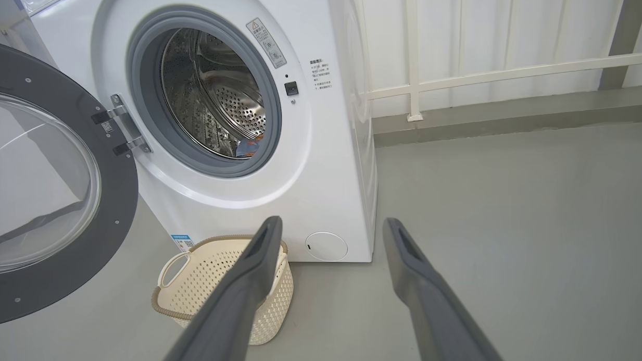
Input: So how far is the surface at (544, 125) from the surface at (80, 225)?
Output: 60.7in
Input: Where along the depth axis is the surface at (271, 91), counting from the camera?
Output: 18.2in
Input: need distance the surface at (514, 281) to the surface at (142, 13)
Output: 34.5in
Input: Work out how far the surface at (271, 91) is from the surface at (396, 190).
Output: 23.8in
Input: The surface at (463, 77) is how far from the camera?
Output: 43.6in
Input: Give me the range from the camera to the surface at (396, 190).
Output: 35.7in
